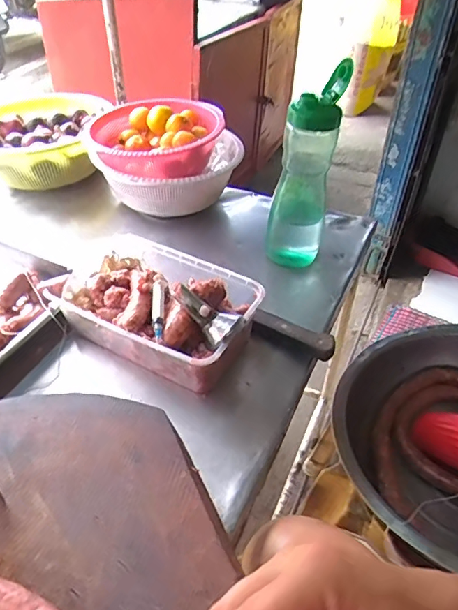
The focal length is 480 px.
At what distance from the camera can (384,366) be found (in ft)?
2.790

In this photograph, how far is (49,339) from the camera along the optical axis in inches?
24.53

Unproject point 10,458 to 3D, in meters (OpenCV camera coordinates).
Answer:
(-0.194, 0.136, 0.425)

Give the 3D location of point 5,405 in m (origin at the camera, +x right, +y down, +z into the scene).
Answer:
(-0.218, 0.098, 0.469)

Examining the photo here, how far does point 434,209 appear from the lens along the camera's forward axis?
2.006 metres

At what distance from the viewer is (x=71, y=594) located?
343 millimetres

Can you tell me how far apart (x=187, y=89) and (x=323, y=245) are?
3.386 feet

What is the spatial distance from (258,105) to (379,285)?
2.975 feet

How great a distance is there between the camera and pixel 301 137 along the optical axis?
2.150ft

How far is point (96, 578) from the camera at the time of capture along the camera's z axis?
35.1 centimetres

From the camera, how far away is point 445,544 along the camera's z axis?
2.221 ft

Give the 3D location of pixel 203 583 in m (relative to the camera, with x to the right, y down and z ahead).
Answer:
(-0.019, 0.203, 0.349)

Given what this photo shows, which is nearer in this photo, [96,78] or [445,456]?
[445,456]

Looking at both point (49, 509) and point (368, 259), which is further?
point (368, 259)

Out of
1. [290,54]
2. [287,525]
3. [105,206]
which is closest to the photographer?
[287,525]

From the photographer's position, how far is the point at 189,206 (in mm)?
858

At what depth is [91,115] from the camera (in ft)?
3.225

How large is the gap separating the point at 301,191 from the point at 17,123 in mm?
580

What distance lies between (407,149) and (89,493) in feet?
4.940

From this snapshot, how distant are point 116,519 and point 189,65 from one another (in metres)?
1.490

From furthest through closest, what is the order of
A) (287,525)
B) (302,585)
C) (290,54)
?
1. (290,54)
2. (287,525)
3. (302,585)

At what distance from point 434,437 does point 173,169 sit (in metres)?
0.616

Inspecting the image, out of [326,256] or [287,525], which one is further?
[326,256]
